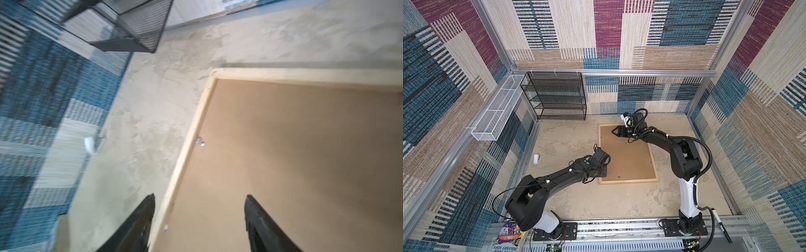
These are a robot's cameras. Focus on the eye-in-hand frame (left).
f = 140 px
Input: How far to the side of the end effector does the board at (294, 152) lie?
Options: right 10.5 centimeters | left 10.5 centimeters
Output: right 10.5 centimeters
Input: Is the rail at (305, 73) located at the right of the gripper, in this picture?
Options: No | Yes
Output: Yes
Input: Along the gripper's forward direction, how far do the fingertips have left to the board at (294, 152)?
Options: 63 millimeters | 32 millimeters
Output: 63 millimeters
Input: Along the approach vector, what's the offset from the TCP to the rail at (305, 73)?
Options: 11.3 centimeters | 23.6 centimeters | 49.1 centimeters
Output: 11.3 centimeters
